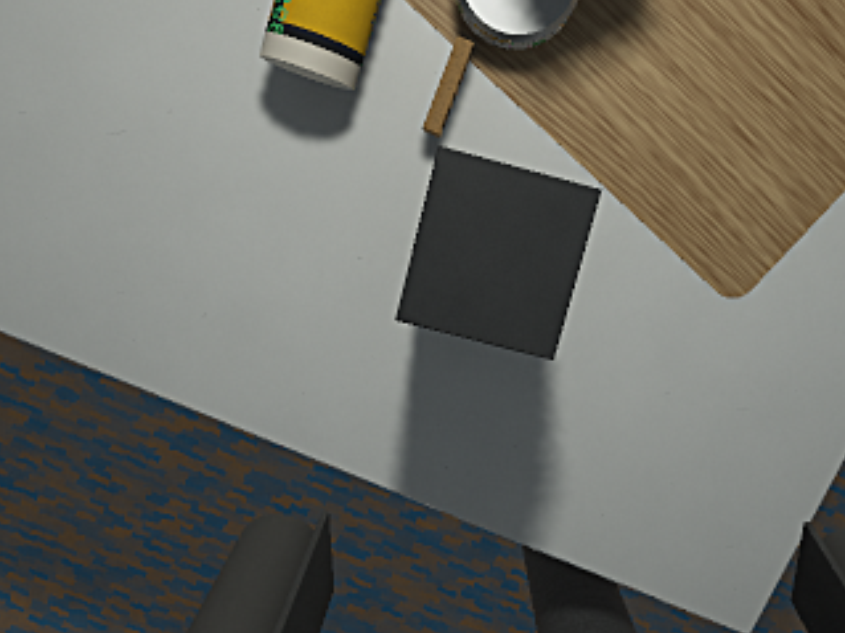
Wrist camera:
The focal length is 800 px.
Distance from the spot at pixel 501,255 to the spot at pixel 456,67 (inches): 9.1
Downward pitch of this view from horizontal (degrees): 81
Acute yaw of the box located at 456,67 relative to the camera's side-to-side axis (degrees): 69
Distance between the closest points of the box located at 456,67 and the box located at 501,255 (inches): 0.8
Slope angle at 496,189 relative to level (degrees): 0
